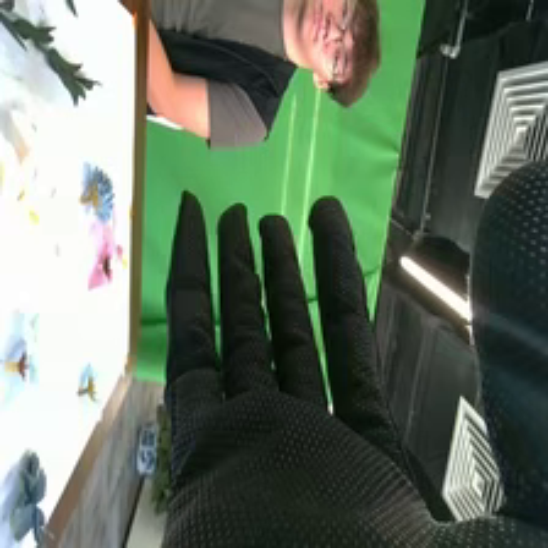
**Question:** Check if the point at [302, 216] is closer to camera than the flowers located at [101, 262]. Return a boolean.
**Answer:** False

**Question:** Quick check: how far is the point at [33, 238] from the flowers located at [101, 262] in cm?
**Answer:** 11.1 centimeters.

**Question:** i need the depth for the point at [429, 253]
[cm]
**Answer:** 255.1 centimeters.

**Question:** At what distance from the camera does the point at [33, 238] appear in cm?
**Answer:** 21.6 centimeters.

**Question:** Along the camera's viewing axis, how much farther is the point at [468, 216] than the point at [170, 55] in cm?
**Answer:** 137.6 centimeters.

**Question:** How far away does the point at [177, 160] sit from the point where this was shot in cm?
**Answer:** 135.3 centimeters.

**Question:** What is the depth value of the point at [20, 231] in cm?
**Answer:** 20.4 centimeters.

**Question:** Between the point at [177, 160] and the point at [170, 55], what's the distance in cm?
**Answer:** 63.6 centimeters.

